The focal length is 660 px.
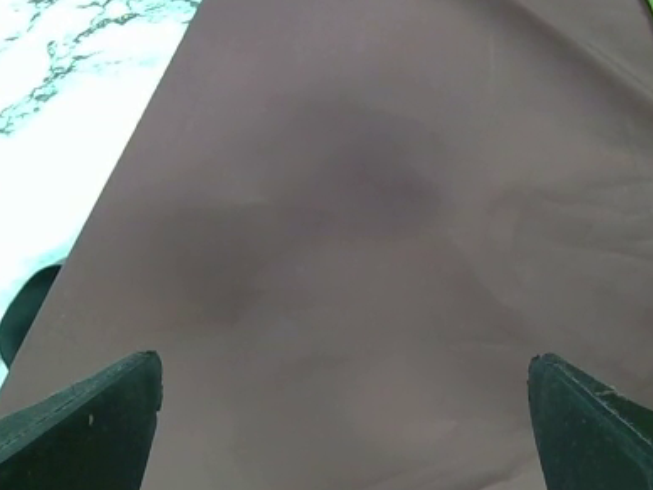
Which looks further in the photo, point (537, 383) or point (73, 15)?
point (73, 15)

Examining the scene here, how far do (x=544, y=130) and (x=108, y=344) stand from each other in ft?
0.628

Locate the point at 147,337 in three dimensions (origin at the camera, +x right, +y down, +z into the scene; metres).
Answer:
(-0.071, 0.037, 0.265)

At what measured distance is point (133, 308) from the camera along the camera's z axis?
265mm

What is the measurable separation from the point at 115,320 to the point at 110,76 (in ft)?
0.305

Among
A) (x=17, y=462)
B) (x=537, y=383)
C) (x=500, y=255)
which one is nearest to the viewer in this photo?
(x=17, y=462)

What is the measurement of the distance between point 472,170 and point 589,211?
0.053 m

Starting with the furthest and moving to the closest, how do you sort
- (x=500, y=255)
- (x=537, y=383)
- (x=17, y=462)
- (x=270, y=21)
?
(x=500, y=255) → (x=270, y=21) → (x=537, y=383) → (x=17, y=462)

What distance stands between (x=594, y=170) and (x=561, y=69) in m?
0.043

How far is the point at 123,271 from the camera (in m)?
0.264

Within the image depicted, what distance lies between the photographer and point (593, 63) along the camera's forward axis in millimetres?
252

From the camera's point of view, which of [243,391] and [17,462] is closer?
[17,462]

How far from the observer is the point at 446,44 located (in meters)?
0.251

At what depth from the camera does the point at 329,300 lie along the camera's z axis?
270mm

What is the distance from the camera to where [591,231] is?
0.268 meters

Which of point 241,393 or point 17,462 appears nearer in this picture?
point 17,462

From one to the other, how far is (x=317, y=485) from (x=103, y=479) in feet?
0.585

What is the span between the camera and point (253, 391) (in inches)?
10.76

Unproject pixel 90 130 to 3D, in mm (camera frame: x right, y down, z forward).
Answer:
(-89, -43, 258)

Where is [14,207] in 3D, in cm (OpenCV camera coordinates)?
(-12.1, -1.4, 26.4)

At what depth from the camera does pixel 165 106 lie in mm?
256

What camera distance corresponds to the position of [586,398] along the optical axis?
0.108m

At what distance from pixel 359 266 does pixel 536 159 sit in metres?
0.083
